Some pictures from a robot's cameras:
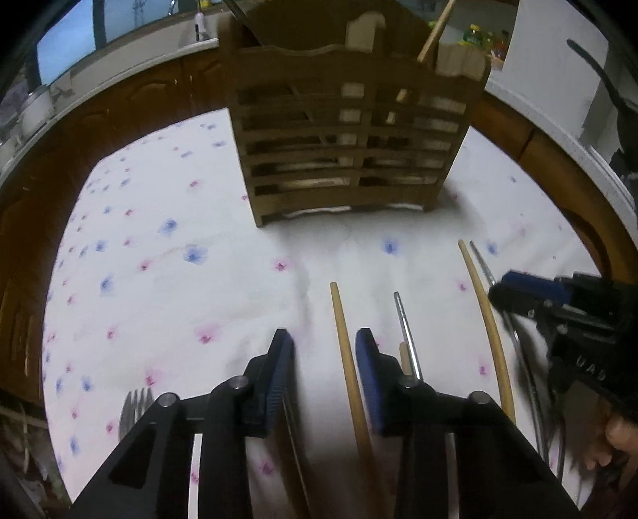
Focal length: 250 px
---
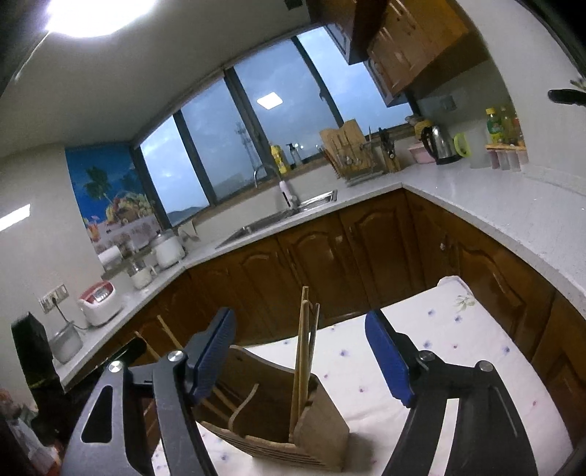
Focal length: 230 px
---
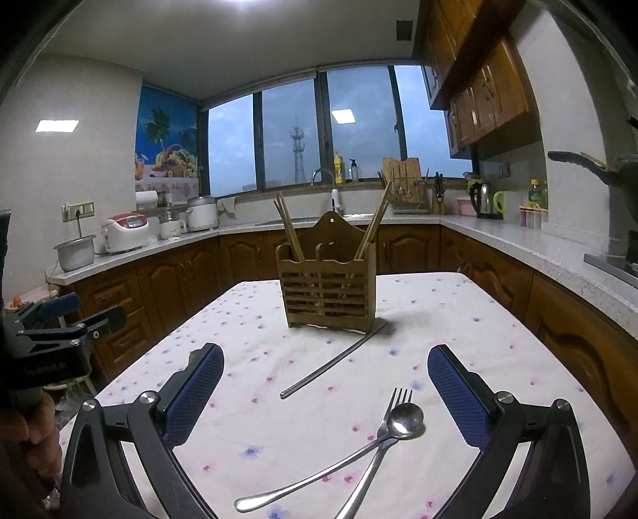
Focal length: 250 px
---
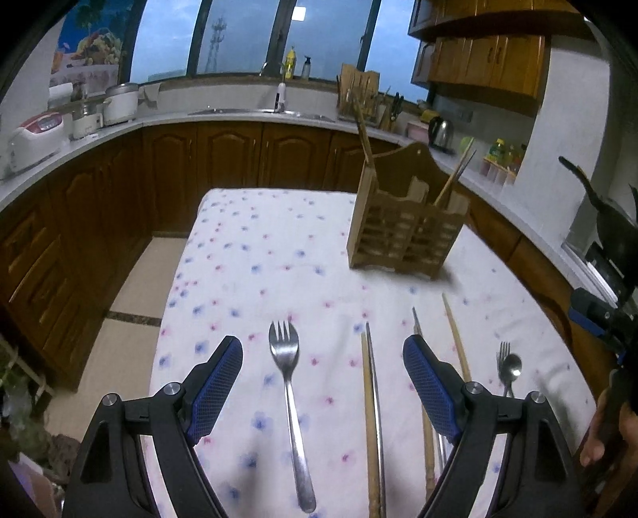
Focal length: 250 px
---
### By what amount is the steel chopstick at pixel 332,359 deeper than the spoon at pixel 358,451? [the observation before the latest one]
The camera's distance to the steel chopstick at pixel 332,359 is greater than its distance to the spoon at pixel 358,451 by 14.7 cm.

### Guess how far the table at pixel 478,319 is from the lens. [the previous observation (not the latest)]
Relative to the camera, the table at pixel 478,319 sits at a depth of 36.4 cm.

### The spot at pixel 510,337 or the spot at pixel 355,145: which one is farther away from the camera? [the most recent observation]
Of the spot at pixel 510,337 and the spot at pixel 355,145, the camera is farther from the spot at pixel 355,145.

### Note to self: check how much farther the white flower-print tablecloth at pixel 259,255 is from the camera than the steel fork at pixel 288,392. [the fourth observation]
Compared with the steel fork at pixel 288,392, the white flower-print tablecloth at pixel 259,255 is farther from the lens by 13.9 cm.

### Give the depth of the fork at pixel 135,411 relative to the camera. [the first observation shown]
The camera sees the fork at pixel 135,411 at a depth of 8.6 cm.

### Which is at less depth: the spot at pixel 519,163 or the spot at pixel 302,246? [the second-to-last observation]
The spot at pixel 519,163 and the spot at pixel 302,246 differ in depth, and the closer of them is the spot at pixel 302,246.

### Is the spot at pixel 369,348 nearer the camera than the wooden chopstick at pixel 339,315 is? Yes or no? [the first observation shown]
yes

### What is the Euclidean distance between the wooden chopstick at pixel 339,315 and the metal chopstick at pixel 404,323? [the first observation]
From the wooden chopstick at pixel 339,315 to the metal chopstick at pixel 404,323 it is 3.5 cm.

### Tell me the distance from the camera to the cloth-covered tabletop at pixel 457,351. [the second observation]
The estimated depth of the cloth-covered tabletop at pixel 457,351 from the camera is 25.3 cm.

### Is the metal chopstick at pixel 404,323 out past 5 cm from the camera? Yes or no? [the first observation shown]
yes

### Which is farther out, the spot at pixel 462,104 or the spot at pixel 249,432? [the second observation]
Between the spot at pixel 249,432 and the spot at pixel 462,104, the one that lies farther from the camera is the spot at pixel 462,104.

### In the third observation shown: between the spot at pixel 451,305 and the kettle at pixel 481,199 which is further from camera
From the camera's viewpoint, the farther of the spot at pixel 451,305 and the kettle at pixel 481,199 is the kettle at pixel 481,199.

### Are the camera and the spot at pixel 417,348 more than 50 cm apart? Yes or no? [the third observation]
no

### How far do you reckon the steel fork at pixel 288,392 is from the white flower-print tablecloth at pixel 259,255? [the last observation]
The distance from the steel fork at pixel 288,392 to the white flower-print tablecloth at pixel 259,255 is 19.9 cm.

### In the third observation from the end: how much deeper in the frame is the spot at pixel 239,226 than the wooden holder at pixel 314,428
The spot at pixel 239,226 sits deeper in the scene than the wooden holder at pixel 314,428, by 170.1 cm.

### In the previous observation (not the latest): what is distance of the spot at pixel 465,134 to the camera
The distance from the camera to the spot at pixel 465,134 is 123.1 cm.

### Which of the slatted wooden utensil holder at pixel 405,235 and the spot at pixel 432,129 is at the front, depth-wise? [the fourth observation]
Out of the slatted wooden utensil holder at pixel 405,235 and the spot at pixel 432,129, closest to the camera is the slatted wooden utensil holder at pixel 405,235.

